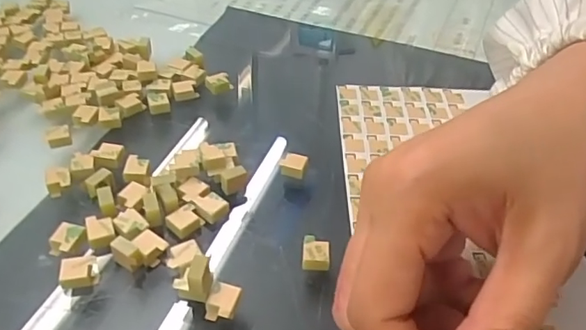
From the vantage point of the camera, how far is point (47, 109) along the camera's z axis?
0.263m

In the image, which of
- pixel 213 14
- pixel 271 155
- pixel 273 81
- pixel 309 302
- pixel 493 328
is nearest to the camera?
pixel 493 328

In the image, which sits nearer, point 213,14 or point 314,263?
point 314,263

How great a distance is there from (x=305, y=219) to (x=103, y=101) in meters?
0.122

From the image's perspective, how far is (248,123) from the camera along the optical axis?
1247 mm

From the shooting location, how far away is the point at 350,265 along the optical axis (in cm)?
16.5

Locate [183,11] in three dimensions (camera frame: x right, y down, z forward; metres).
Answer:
(-0.075, -0.106, 0.364)

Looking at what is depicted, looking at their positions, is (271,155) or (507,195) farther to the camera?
(271,155)

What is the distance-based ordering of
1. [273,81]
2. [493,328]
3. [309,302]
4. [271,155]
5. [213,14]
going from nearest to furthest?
[493,328] < [309,302] < [213,14] < [271,155] < [273,81]

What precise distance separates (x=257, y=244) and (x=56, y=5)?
0.753 ft

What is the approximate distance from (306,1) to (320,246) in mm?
226

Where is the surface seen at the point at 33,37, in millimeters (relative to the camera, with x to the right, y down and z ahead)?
(-153, -75, 311)

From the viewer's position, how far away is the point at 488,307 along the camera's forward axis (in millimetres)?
143

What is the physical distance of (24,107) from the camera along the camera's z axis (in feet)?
0.910

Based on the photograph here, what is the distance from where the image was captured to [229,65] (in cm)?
122.6

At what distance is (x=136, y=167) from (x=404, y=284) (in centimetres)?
13.8

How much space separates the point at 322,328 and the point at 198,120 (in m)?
1.056

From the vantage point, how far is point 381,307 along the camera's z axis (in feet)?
0.472

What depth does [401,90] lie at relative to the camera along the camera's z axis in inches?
11.65

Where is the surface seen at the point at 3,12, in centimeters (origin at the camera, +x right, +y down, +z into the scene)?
(-18.0, -9.5, 33.0)

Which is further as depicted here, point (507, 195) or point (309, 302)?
point (309, 302)

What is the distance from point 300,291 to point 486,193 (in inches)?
3.27

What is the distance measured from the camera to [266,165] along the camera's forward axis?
1.166 m
